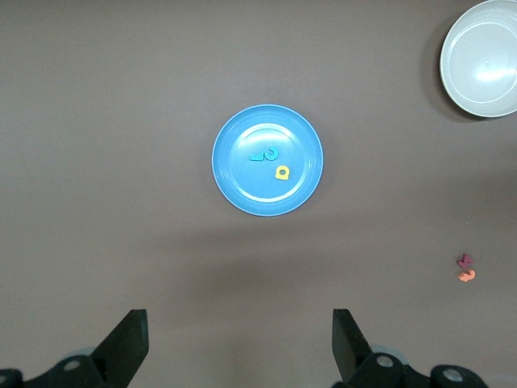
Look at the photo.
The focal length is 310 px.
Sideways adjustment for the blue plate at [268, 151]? right: 23 mm
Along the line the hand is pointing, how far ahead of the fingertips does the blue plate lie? 417 mm
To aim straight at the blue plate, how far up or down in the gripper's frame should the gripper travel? up: 110 mm
